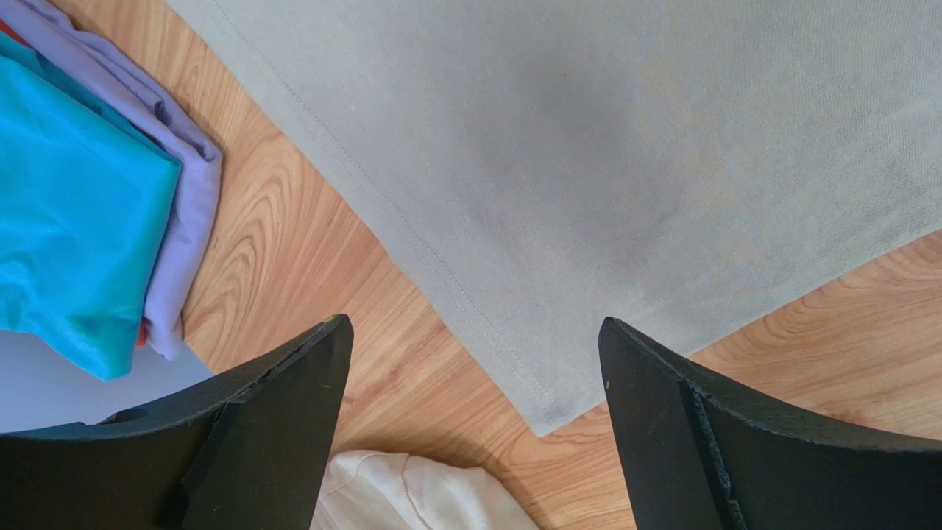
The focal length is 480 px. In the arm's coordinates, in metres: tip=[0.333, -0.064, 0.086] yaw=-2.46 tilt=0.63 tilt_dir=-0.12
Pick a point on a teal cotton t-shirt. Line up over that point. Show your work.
Teal cotton t-shirt: pixel (90, 175)
Where the gripper would land: (555, 248)
Gap right in the picture: about -0.257 m
Gap up in the picture: about 0.014 m
Picture right, in the arm's axes = (cos(yaw), sin(yaw)) = (cos(-2.46), sin(-2.46)) = (-0.777, -0.630)
Picture up, in the arm's axes = (-sin(yaw), cos(yaw)) = (0.630, -0.777)
Move = gap right * picture right + gap up * picture up = -0.257 * (-0.777, -0.630) + 0.014 * (0.630, -0.777) = (0.209, 0.151) m
Goal = tip + move = (0.333, -0.064) + (0.209, 0.151) = (0.542, 0.087) m
Length of the move = sqrt(0.209^2 + 0.151^2) = 0.258 m
Already lined up (within 0.02 m)? 0.258 >= 0.02, so no
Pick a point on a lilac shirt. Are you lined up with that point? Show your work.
Lilac shirt: pixel (79, 52)
Where the gripper would land: (555, 248)
Gap right in the picture: about -0.275 m
Gap up in the picture: about 0.077 m
Picture right, in the arm's axes = (cos(yaw), sin(yaw)) = (cos(-2.46), sin(-2.46)) = (-0.777, -0.630)
Picture up, in the arm's axes = (-sin(yaw), cos(yaw)) = (0.630, -0.777)
Move = gap right * picture right + gap up * picture up = -0.275 * (-0.777, -0.630) + 0.077 * (0.630, -0.777) = (0.262, 0.113) m
Goal = tip + move = (0.333, -0.064) + (0.262, 0.113) = (0.595, 0.049) m
Length of the move = sqrt(0.262^2 + 0.113^2) = 0.285 m
Lined up (within 0.02 m)? 0.285 >= 0.02, so no
